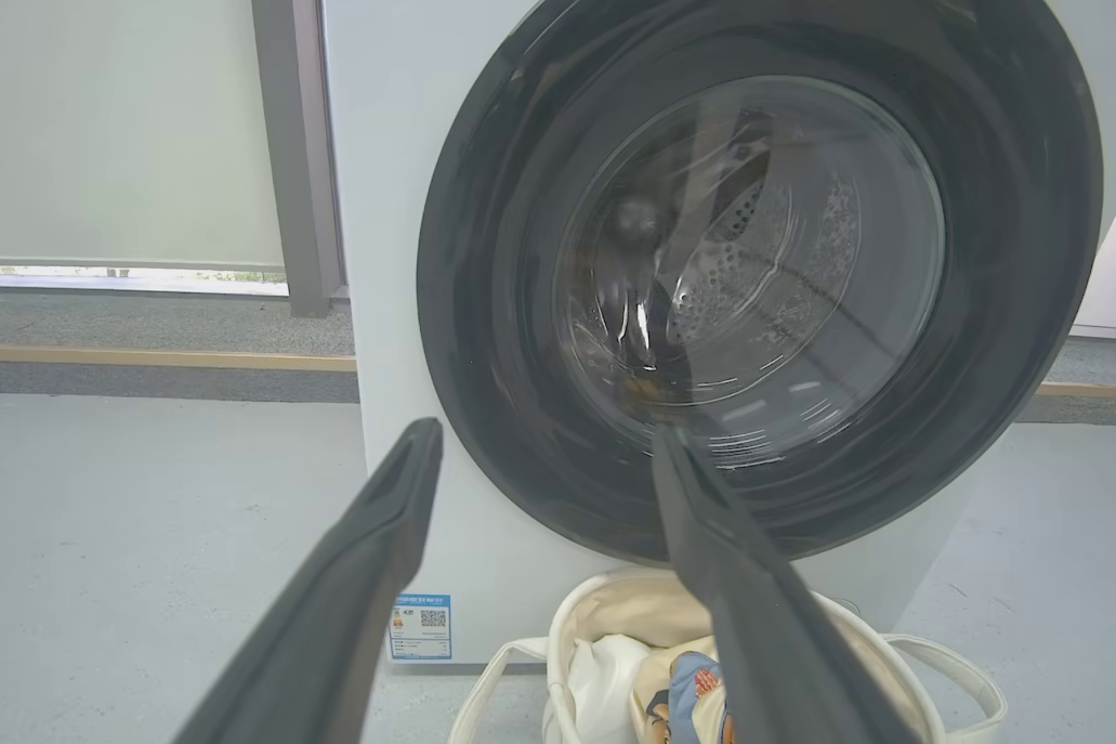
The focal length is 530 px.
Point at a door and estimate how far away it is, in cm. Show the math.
Location: (478, 324)
Edges: (417, 281), (1087, 281)
Span in pixels = 1087 − 417 = 670 px
True span ≈ 47.0 cm
Depth = focal length × true span / span in pixels = 530 × 47.0 / 670 = 37.2 cm
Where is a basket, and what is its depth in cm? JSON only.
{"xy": [896, 667], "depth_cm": 43.2}
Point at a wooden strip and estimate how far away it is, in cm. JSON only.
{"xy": [87, 356], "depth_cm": 109.1}
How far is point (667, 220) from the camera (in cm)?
40.3
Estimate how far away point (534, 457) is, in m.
0.425
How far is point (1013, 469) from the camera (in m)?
1.099
